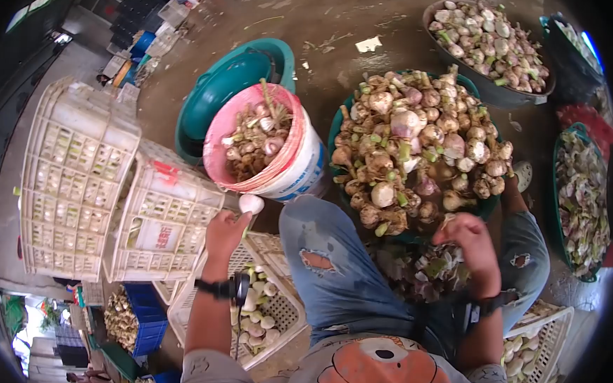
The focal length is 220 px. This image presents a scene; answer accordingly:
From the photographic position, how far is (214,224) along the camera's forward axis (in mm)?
405

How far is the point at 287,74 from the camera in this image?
2.559 feet

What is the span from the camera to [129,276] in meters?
0.430

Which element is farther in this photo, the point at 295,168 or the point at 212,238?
the point at 295,168

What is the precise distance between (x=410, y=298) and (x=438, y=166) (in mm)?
409

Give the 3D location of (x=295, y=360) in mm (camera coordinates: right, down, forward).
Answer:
(-30, 667, 657)

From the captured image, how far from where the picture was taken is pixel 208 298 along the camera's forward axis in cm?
31.3

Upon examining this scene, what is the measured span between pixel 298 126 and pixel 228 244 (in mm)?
298

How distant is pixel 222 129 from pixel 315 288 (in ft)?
1.706

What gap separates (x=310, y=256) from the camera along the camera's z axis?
0.426 m

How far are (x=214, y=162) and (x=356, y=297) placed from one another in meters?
0.507

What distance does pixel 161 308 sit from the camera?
0.992 m

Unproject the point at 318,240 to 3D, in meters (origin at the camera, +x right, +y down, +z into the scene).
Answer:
(0.024, 0.100, 0.435)

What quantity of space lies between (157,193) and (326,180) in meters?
0.549

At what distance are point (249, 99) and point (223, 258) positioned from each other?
0.478 meters

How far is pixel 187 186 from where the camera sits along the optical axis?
0.494m

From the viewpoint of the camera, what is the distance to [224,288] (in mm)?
338

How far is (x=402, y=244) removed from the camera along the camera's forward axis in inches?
22.92

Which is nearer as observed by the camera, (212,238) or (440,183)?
(212,238)

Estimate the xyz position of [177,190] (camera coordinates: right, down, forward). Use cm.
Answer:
(-31.3, -0.3, 46.0)
